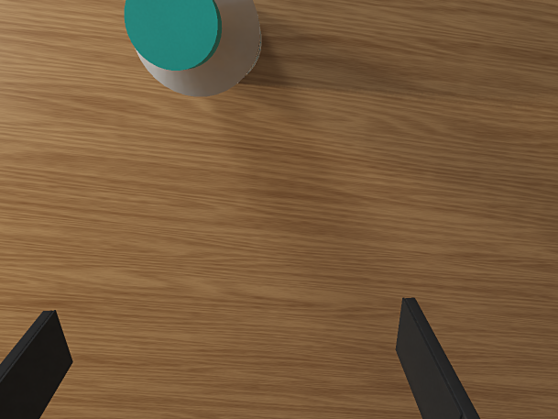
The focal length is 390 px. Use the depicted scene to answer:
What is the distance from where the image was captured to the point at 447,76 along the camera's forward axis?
28.2cm

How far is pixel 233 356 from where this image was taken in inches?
14.57

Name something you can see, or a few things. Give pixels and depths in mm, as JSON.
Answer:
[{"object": "bottle", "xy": [193, 35], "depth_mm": 127}]

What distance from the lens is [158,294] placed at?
13.47 inches

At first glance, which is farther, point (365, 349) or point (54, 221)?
point (365, 349)

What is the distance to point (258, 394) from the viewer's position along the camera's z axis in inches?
15.31

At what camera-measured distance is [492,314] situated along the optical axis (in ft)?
1.188

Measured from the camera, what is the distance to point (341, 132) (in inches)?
11.60

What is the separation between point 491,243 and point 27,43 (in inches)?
15.34

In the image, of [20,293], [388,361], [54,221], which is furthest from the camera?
[388,361]

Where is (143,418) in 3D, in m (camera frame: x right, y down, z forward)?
(-0.138, 0.213, 0.396)

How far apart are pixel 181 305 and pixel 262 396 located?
131mm

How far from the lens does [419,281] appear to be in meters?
0.346

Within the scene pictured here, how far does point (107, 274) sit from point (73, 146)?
0.111 meters

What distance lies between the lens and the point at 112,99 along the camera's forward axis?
11.05 inches

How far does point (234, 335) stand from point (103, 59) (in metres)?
0.253

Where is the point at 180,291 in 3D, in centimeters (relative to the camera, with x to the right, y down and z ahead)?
(-8.6, 7.2, 34.2)

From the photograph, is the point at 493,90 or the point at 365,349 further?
the point at 365,349
